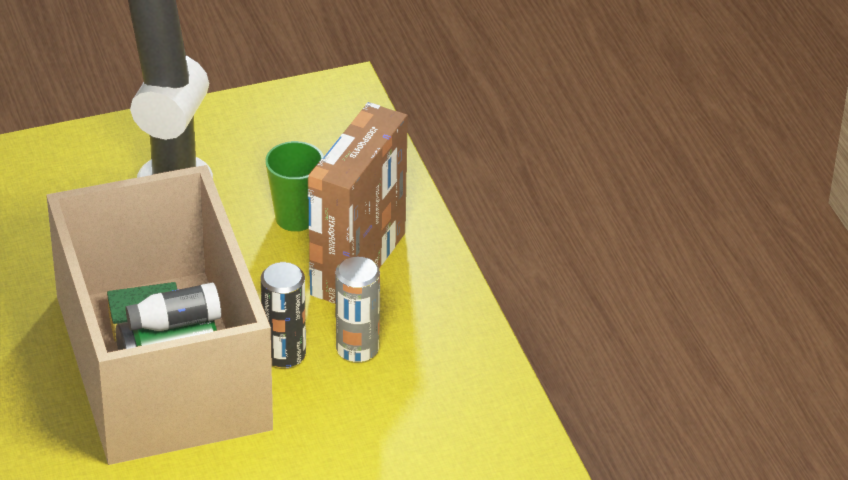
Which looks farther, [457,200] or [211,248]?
[457,200]

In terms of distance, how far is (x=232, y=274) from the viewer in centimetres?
307.8

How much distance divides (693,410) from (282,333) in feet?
4.140

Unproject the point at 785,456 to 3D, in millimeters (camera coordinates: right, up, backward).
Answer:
(578, -346, -4134)

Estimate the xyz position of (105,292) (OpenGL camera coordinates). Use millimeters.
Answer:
(-400, -66, -3248)

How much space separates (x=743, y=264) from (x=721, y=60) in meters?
0.571

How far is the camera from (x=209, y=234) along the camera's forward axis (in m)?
3.187

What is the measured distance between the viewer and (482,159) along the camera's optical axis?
466.5 centimetres

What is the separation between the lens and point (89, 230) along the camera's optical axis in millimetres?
3174

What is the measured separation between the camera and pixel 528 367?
3.168 meters

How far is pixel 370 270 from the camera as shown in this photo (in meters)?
3.095

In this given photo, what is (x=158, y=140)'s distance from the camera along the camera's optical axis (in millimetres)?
3297

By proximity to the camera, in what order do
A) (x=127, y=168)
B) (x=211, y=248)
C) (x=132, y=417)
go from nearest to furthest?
(x=132, y=417) < (x=211, y=248) < (x=127, y=168)

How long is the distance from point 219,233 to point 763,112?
1897mm

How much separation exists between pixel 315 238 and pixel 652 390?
1195 mm

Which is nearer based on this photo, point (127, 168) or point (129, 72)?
point (127, 168)

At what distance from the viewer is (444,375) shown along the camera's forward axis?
10.351ft

